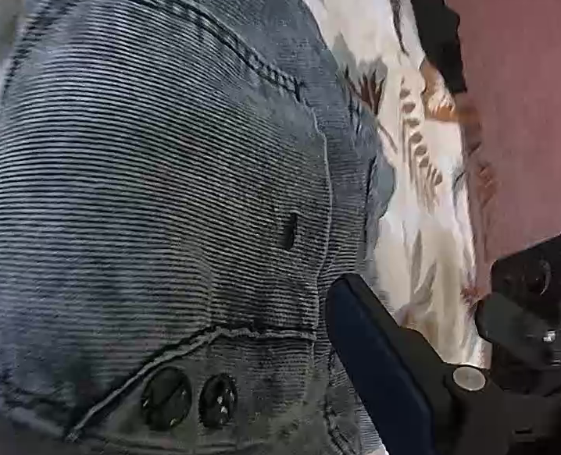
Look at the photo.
How far do you reckon the spot at pixel (33, 365) is from the spot at pixel (72, 36), in inches? Roughly is fine.
Answer: 3 in
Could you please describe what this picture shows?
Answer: A grey-blue ribbed garment with two dark round buttons or studs lies on a cream fabric with a brown and grey leaf-like print, with a dark gripper at the lower right and a reddish surface beyond.
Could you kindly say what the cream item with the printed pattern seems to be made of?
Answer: It seems to be made of woven cloth.
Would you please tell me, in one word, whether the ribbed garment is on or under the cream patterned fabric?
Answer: On
